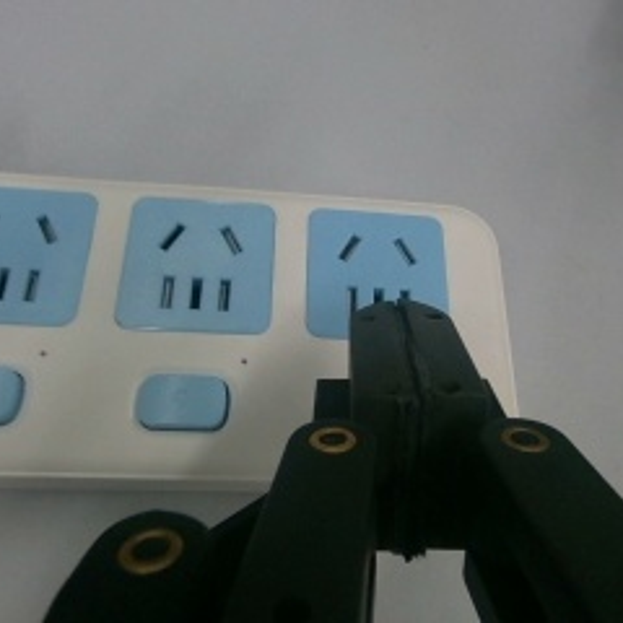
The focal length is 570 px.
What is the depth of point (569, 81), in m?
0.212
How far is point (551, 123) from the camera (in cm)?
20.2
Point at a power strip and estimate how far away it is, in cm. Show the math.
Position in the image: (76, 330)
Opposite edges: (151, 484), (156, 185)
Span in pixels = √((156 − 151)² + (484 − 185)²) = 299 px
Real span ≈ 7.0 cm
Distance = focal length × real span / span in pixels = 570 × 7.0 / 299 = 13.3 cm
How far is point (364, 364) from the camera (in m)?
0.083
